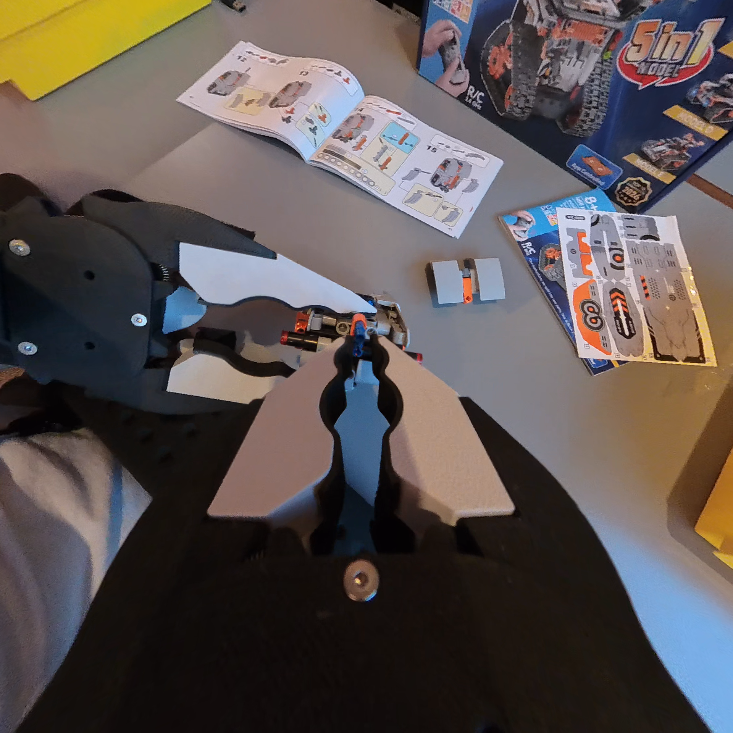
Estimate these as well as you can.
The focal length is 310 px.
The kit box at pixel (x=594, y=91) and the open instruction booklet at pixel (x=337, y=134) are 25.2 cm apart.
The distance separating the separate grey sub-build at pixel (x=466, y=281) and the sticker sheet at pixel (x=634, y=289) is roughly 17.3 cm.
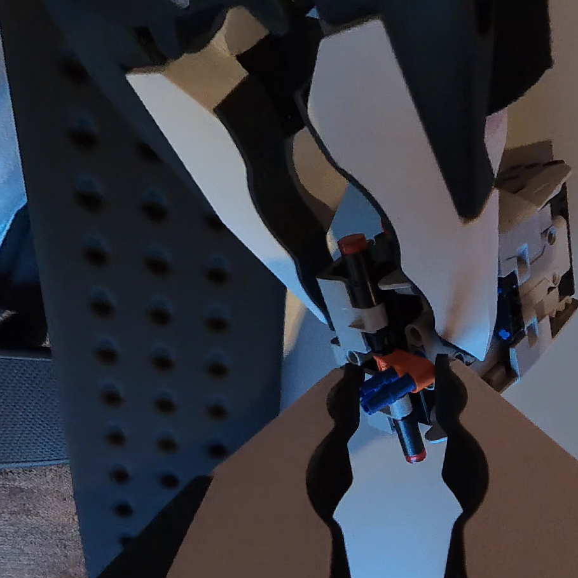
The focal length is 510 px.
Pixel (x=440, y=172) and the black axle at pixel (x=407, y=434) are 8.7 cm apart.
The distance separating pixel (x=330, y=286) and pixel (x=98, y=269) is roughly 12.0 cm.
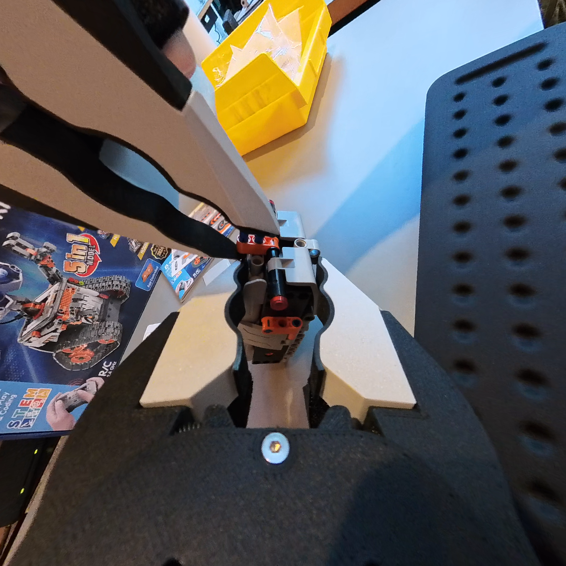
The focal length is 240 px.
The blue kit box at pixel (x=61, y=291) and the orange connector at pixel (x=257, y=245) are 34.7 cm apart.
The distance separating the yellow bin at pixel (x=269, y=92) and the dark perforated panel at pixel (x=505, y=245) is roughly 32.6 cm.
